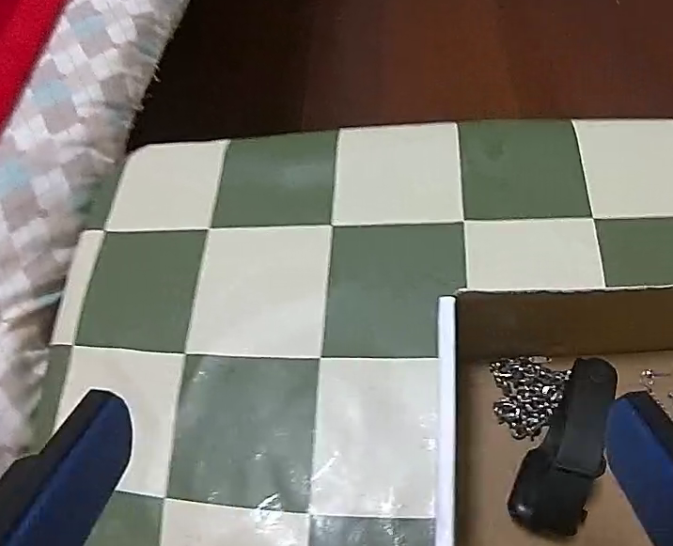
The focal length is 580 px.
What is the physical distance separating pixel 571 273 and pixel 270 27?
3.299 ft

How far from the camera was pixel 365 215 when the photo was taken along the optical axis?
0.335 metres

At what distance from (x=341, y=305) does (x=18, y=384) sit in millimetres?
217

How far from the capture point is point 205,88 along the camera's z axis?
1.059m

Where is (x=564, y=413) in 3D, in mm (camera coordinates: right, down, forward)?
(92, 59, 219)

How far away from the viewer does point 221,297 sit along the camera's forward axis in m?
0.325

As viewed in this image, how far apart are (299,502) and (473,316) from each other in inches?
4.84

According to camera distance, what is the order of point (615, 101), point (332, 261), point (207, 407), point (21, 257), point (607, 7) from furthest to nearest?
point (607, 7) > point (615, 101) > point (21, 257) > point (332, 261) > point (207, 407)

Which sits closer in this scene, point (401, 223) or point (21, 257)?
point (401, 223)

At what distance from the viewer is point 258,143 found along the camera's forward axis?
0.376 m

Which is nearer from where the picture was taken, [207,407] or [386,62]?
[207,407]

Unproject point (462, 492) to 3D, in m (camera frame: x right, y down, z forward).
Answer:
(0.058, 0.104, 0.252)

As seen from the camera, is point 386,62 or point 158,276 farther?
point 386,62

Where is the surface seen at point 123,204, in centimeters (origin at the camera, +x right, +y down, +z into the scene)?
(-14.5, -4.4, 37.1)

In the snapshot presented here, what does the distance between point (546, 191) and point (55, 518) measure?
1.015 ft

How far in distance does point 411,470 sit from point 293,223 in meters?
0.158

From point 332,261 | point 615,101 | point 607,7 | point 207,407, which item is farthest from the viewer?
point 607,7

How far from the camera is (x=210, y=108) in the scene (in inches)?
40.54

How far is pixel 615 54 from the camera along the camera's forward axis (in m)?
0.951

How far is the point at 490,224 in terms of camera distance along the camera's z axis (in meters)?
0.318

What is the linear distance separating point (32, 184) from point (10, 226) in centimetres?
3.9

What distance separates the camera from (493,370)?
0.275 m

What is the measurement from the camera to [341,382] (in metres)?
0.291
